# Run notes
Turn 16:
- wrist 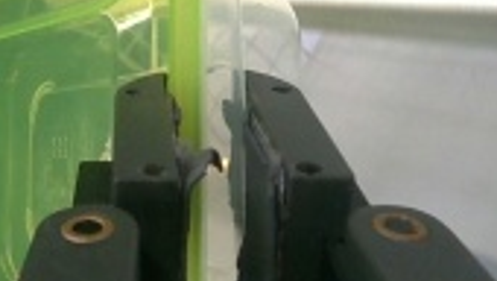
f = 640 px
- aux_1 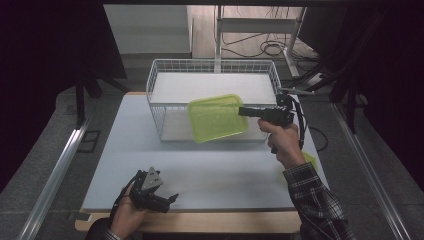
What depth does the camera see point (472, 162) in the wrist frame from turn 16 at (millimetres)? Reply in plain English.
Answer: The range from the camera to point (472, 162) in the wrist frame from turn 16 is 351 mm.
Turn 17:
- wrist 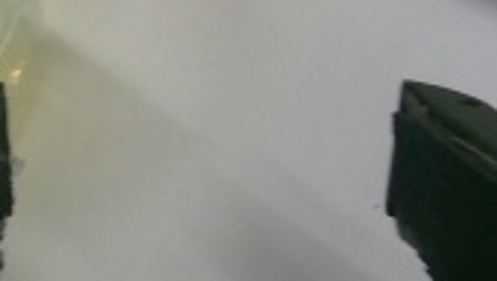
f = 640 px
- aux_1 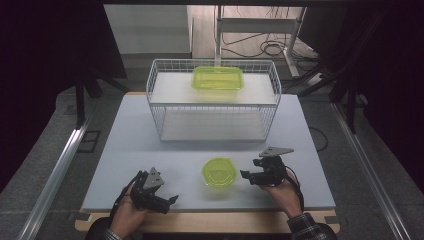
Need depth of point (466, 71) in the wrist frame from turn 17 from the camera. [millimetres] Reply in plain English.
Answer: Looking through the camera, point (466, 71) in the wrist frame from turn 17 is about 166 mm away.
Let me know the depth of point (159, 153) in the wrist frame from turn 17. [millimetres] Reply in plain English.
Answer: The depth of point (159, 153) in the wrist frame from turn 17 is 159 mm.
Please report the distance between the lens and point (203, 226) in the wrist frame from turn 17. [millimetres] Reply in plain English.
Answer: The distance from the camera to point (203, 226) in the wrist frame from turn 17 is 151 mm.
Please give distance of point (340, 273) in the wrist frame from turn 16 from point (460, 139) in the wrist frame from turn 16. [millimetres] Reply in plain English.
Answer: Between point (340, 273) in the wrist frame from turn 16 and point (460, 139) in the wrist frame from turn 16, the distance is 303 mm.
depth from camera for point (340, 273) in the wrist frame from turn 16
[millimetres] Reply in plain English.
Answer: The camera sees point (340, 273) in the wrist frame from turn 16 at a depth of 76 mm.
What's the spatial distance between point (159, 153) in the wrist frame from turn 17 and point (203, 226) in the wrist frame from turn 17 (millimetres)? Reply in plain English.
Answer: As the crow flies, point (159, 153) in the wrist frame from turn 17 to point (203, 226) in the wrist frame from turn 17 is 22 mm.
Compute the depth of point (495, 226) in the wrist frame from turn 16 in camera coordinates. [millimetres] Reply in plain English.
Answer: The distance between the lens and point (495, 226) in the wrist frame from turn 16 is 325 mm.
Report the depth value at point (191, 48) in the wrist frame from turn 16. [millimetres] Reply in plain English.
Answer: Looking through the camera, point (191, 48) in the wrist frame from turn 16 is about 111 mm away.
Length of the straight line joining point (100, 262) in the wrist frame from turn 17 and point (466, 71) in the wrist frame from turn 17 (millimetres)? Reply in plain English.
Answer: Point (466, 71) in the wrist frame from turn 17 lies at a distance from point (100, 262) in the wrist frame from turn 17 of about 101 mm.
